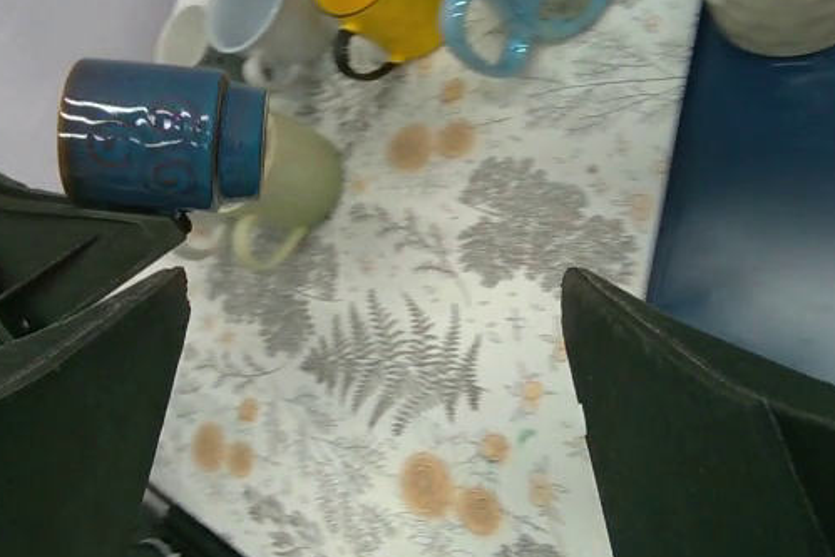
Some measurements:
With pixel columns counted from the left edge, is the dark blue mug seen at [138, 122]'s column minus the centre column negative or positive?
=> Negative
If tape were laid horizontally from the left edge of the picture, which would it reach only using more tape, the dark blue mug seen at [138, 122] or the dark handle seen at [342, 39]?
=> The dark handle
